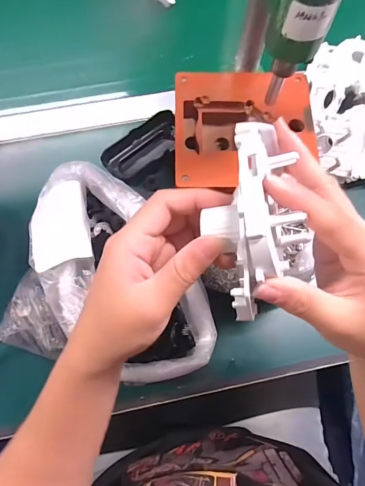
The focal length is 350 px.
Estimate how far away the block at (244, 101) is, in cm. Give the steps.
Endpoints: (174, 132), (315, 133)
Actual size ~ 16.1 cm
Size in pixels = sqrt((315 - 174)**2 + (133 - 132)**2) = 141 px
Distance from the camera = focal length * actual size / size in pixels = 350 * 16.1 / 141 = 40.0 cm
